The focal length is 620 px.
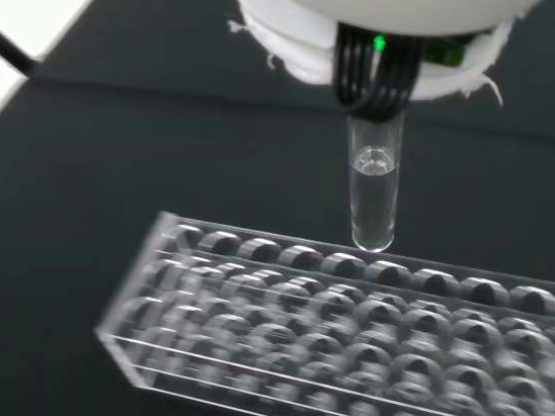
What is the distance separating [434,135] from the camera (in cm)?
47.5

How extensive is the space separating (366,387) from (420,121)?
0.735 ft

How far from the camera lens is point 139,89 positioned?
549 millimetres

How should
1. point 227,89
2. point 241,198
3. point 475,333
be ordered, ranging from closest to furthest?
point 475,333 < point 241,198 < point 227,89

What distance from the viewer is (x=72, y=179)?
48.9 centimetres

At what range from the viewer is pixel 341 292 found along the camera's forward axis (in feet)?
1.290

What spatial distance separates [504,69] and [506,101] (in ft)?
0.128

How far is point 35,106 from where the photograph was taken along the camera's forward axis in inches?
21.58

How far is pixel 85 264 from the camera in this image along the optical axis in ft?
1.430

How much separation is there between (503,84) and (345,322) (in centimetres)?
25.2

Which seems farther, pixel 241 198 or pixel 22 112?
pixel 22 112

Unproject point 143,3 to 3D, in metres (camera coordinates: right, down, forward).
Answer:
(-0.135, -0.207, 0.631)

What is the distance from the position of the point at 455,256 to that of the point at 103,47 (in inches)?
15.15

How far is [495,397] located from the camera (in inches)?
13.53

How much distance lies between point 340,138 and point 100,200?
190mm

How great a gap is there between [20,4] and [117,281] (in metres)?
0.384

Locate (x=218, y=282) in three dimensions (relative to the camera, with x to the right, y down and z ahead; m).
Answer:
(-0.039, 0.049, 0.408)

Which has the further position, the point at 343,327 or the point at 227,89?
the point at 227,89

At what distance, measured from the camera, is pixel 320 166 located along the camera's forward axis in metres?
0.468

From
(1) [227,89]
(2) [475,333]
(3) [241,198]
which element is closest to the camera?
(2) [475,333]

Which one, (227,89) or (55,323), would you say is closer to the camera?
(55,323)

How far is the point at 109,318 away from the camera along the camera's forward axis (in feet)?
1.323

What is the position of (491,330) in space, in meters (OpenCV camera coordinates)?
(0.127, 0.073, 0.367)
